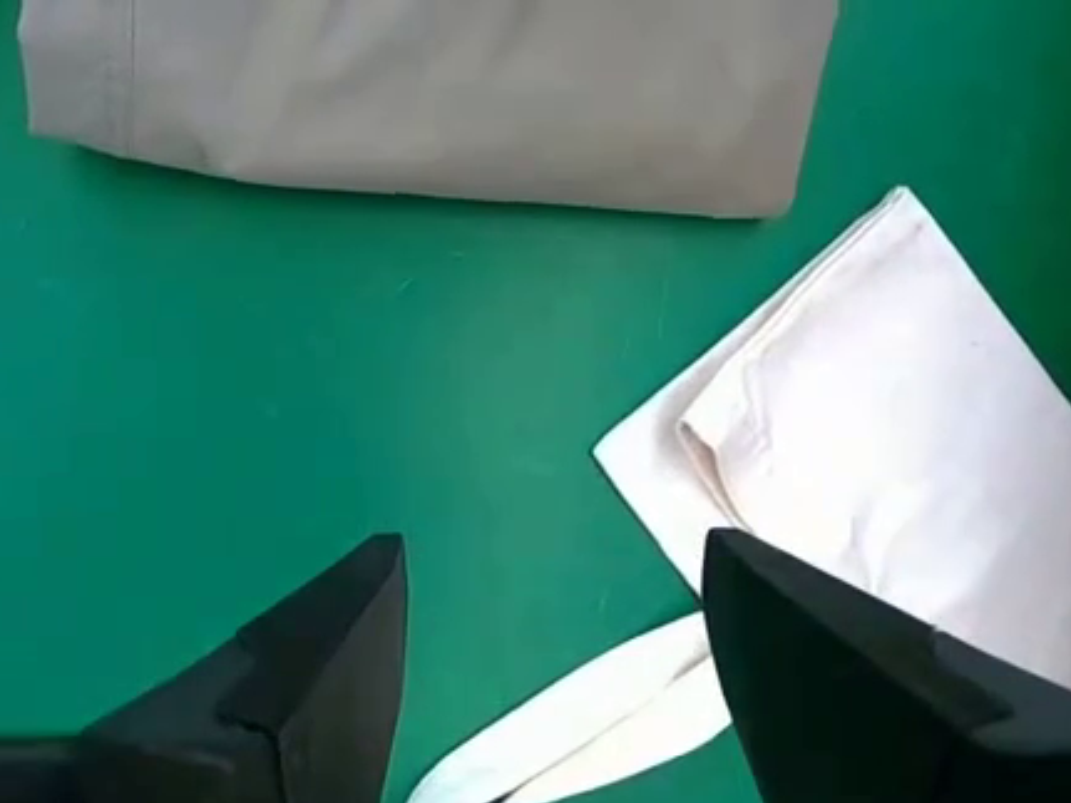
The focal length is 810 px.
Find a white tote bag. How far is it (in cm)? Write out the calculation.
Position in the image: (615, 103)
Edges: (31, 108), (811, 108)
Span in the image = 811 - 31 = 780 px
Real span: about 27.1 cm
Distance from the camera = focal length * real span / span in the image = 810 * 27.1 / 780 = 28.1 cm
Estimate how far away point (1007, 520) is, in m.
0.344
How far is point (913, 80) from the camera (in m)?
0.358
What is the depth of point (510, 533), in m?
0.309
